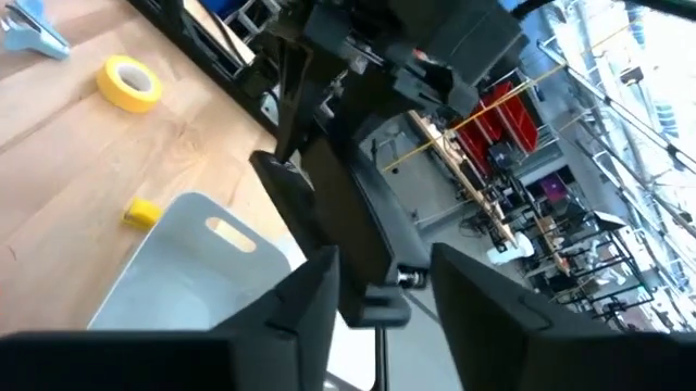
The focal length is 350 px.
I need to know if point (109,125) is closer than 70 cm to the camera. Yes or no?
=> yes
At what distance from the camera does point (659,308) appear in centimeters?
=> 425
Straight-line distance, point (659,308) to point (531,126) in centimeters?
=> 273
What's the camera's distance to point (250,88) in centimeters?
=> 58
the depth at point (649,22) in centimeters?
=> 401
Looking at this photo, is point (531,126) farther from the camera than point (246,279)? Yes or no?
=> yes
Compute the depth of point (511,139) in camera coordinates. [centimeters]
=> 501
